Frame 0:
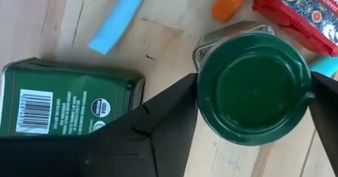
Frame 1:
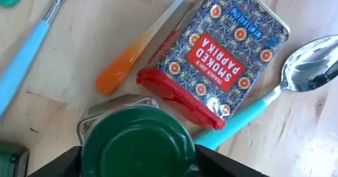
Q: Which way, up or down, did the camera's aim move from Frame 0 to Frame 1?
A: up
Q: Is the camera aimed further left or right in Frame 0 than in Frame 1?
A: left
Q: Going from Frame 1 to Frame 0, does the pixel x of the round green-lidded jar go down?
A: no
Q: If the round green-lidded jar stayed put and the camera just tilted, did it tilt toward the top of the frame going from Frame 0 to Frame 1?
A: yes
